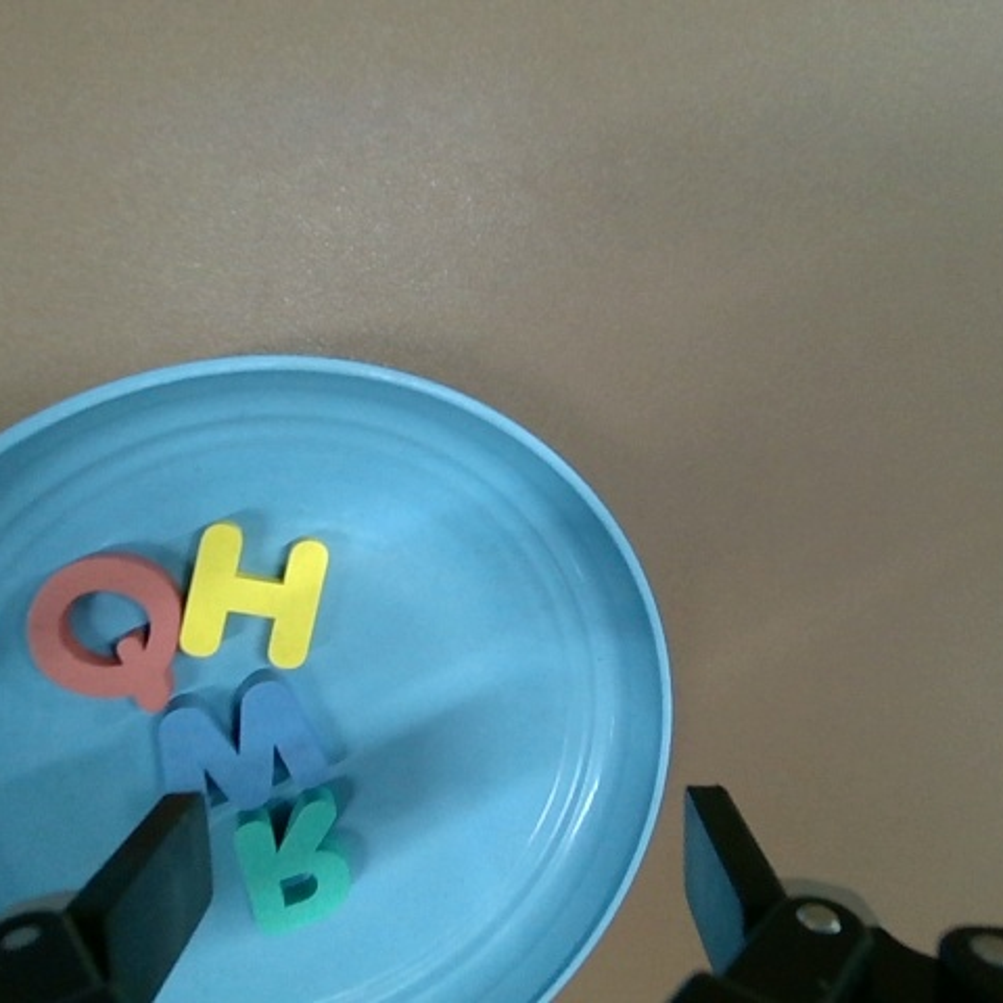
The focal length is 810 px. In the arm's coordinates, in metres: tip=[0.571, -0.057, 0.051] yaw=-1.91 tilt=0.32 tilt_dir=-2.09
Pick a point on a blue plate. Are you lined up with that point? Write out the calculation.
Blue plate: pixel (481, 684)
Where the gripper would land: (398, 701)
Gap right in the image ≈ 0.023 m
Gap up in the image ≈ 0.002 m
Image right, in the arm's axes = (cos(yaw), sin(yaw)) = (cos(-1.91), sin(-1.91)) = (-0.333, -0.943)
Image up, in the arm's axes = (-sin(yaw), cos(yaw)) = (0.943, -0.333)
Move = gap right × image right + gap up × image up = 0.023 × (-0.333, -0.943) + 0.002 × (0.943, -0.333) = (-0.006, -0.022) m
Target = tip + move = (0.571, -0.057) + (-0.006, -0.022) = (0.565, -0.079) m
Distance to move = √((-0.006)² + (-0.022)²) = 0.023 m
Lined up (within 0.02 m)? 0.023 ≥ 0.02, so no
